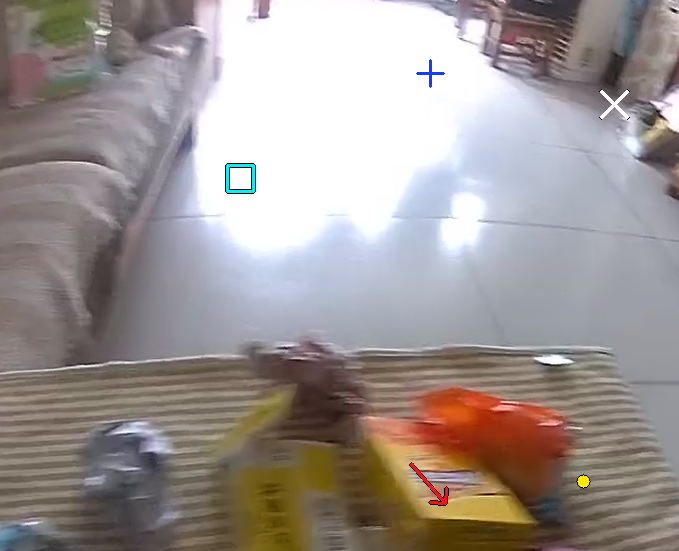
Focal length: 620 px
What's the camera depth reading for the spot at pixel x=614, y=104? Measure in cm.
265 cm
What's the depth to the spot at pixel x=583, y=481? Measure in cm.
38 cm
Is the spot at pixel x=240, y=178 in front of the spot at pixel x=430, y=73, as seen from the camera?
yep
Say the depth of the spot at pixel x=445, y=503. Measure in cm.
27 cm
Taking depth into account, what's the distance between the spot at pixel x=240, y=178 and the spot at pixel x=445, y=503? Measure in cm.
152 cm
